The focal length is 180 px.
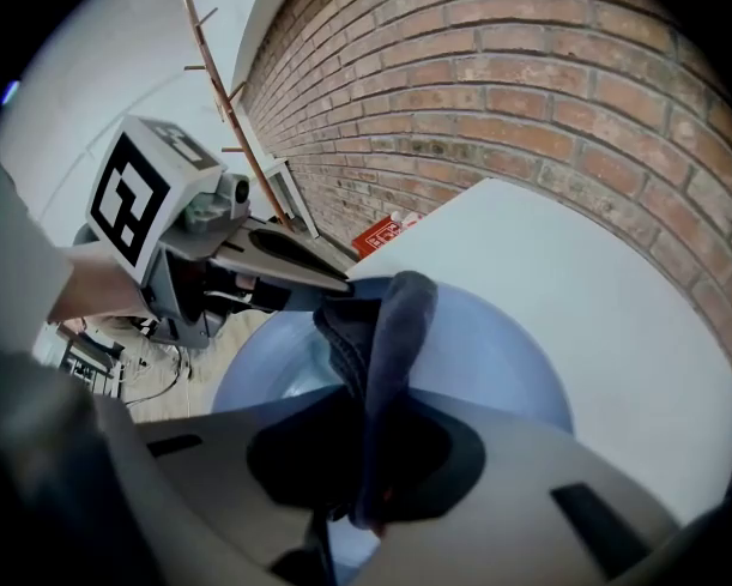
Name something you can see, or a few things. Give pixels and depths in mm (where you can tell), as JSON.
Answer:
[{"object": "plate", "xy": [506, 350]}, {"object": "dark blue cloth", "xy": [391, 327], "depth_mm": 101}]

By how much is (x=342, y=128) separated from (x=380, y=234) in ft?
1.45

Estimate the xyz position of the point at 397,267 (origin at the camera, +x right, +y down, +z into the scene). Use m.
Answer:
(0.036, -0.029, 0.204)

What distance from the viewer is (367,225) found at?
34.97 inches

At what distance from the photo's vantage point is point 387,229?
0.60 m

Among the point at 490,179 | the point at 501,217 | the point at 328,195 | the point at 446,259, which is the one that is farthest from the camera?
the point at 328,195

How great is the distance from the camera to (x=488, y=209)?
0.24m

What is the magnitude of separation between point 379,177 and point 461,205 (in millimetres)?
446

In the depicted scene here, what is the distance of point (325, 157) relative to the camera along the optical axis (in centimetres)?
76.0

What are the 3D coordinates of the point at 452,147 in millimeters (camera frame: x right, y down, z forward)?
(196, -333, 326)

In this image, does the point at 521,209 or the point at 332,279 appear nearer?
the point at 332,279

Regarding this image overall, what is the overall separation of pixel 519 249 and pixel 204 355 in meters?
1.97

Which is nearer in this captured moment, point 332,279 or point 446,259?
point 332,279

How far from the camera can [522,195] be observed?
0.24 m

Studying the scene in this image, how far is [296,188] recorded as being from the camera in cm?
137.1

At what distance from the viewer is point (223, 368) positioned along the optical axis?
108.7 cm

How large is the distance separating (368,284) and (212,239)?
0.12 m

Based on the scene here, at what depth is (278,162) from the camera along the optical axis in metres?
1.14
